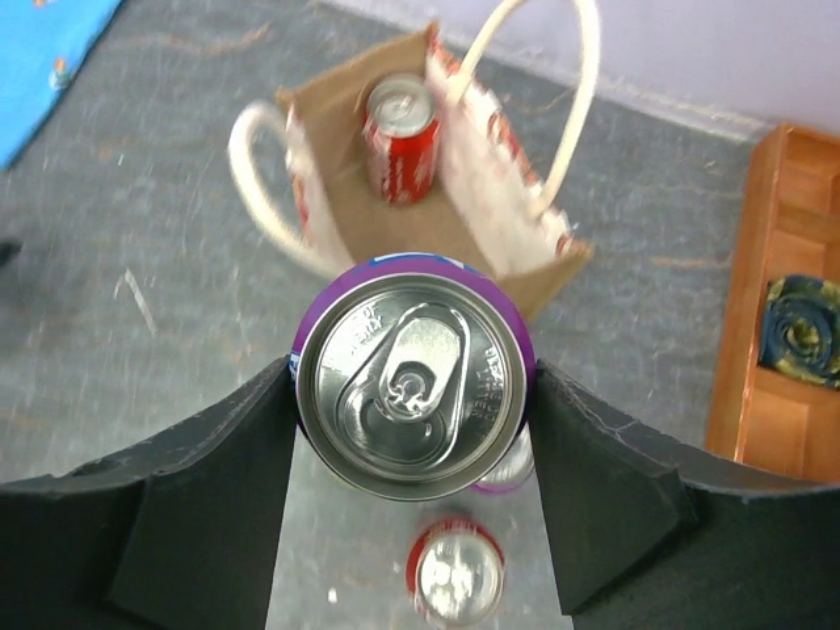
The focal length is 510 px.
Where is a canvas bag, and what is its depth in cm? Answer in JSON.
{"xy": [488, 215], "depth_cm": 45.1}
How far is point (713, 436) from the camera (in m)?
0.45
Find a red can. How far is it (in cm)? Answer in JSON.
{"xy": [400, 127], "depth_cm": 39.7}
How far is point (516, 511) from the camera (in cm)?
43.3
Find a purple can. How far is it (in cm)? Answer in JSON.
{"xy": [412, 364], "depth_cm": 11.8}
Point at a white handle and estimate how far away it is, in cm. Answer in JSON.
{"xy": [260, 112], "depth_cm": 27.8}
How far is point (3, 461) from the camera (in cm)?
42.6
